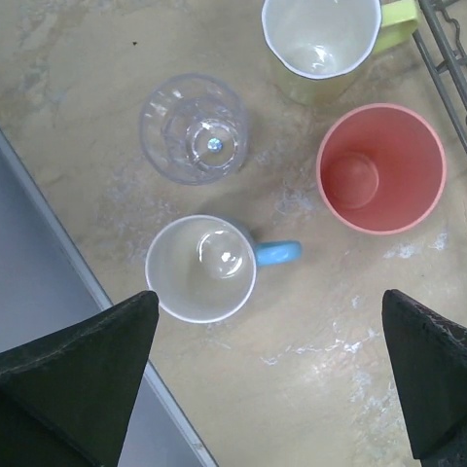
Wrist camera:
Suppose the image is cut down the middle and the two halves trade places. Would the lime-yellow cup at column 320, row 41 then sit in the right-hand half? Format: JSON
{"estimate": "no"}

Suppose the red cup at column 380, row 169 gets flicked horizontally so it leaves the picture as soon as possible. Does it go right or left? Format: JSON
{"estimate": "right"}

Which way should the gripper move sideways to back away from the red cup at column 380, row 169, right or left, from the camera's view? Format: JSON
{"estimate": "left"}

